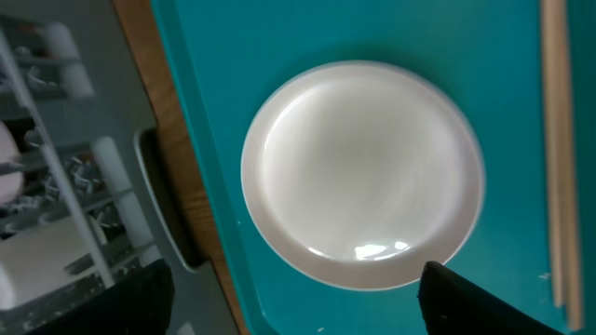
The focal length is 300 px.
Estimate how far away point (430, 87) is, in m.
0.220
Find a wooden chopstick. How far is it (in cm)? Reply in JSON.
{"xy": [563, 237], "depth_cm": 21.7}
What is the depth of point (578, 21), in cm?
18.5
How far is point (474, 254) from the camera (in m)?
0.242
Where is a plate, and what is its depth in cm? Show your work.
Pixel: (363, 172)
Edge pixels: (241, 175), (483, 175)
Span in the image = 483 − 241 = 242 px
Actual span ≈ 19.7 cm
Depth = focal length × actual span ÷ span in the image = 300 × 19.7 ÷ 242 = 24.4 cm
